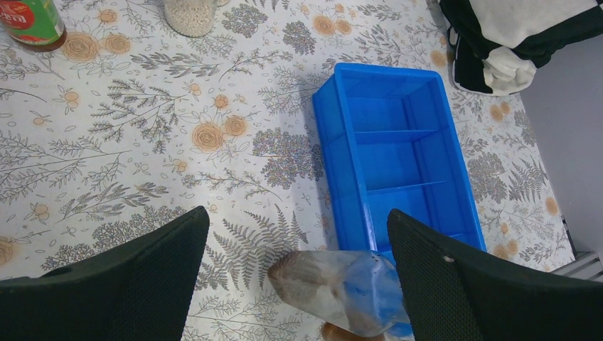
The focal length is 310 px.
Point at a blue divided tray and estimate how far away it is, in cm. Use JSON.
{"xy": [395, 165], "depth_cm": 51.0}
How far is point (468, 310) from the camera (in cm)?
7.7
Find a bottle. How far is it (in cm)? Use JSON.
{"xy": [34, 26], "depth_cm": 30.9}
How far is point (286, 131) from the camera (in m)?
0.449
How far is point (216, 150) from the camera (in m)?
0.401
